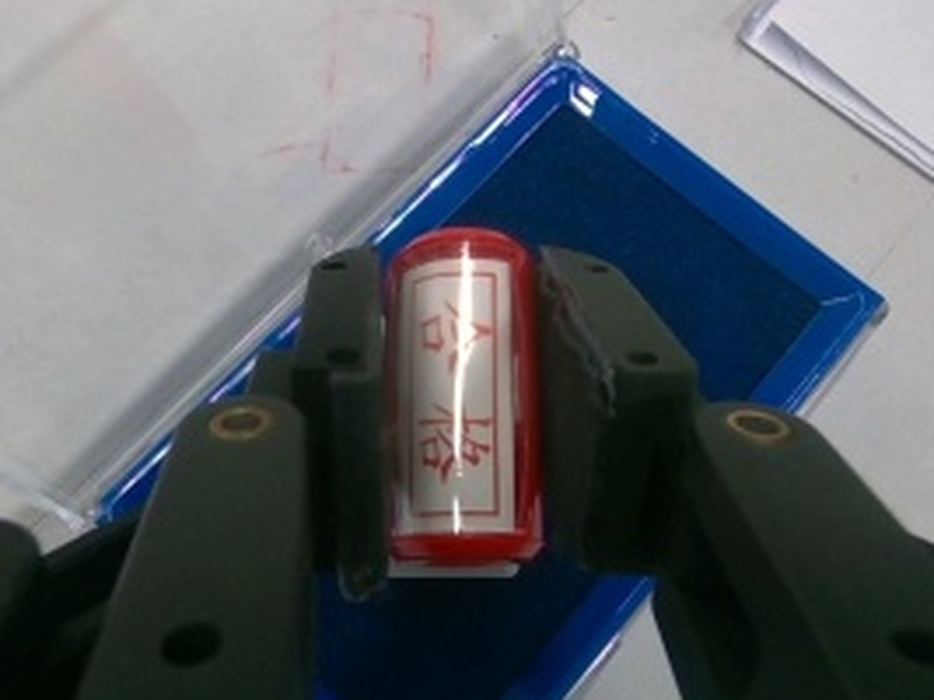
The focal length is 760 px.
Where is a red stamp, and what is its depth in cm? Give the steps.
Location: (463, 393)
Edges: (459, 228), (466, 575)
Apparent size = √((466 − 459)² + (575 − 228)²) = 347 px
Real size ≈ 4.9 cm
Depth = focal length × real size / apparent size = 760 × 4.9 / 347 = 10.7 cm
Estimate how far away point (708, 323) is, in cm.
14.7
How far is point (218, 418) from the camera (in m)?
0.082
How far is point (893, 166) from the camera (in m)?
0.171
